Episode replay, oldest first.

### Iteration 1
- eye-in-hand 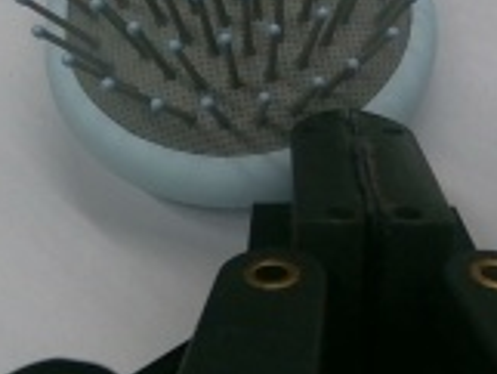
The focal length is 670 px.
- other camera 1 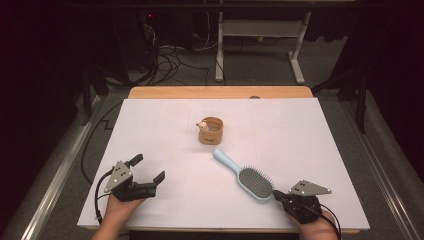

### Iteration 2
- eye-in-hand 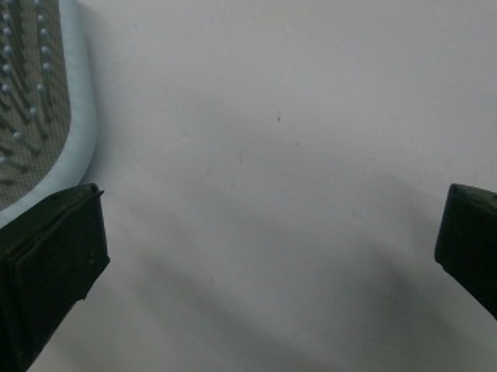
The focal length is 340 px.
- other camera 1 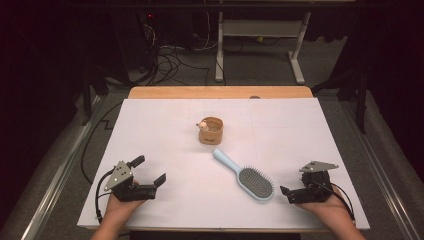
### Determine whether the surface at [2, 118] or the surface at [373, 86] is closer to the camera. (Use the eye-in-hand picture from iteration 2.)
The surface at [2, 118]

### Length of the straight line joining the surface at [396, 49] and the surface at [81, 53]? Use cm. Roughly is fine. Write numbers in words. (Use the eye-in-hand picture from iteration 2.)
Thirteen centimetres

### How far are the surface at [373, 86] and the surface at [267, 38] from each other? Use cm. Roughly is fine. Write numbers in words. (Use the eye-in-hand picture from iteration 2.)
Five centimetres

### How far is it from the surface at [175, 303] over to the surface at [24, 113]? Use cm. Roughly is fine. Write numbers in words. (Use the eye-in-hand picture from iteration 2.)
Eight centimetres

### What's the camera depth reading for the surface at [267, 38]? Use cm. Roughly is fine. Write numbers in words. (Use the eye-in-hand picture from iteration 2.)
Fifteen centimetres

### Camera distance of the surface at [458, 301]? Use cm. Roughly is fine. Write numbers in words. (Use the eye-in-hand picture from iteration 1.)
Seven centimetres

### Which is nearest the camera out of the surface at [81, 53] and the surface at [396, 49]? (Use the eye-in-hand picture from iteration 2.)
The surface at [81, 53]

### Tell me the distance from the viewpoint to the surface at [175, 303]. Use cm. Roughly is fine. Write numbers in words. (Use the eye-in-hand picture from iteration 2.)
Eleven centimetres

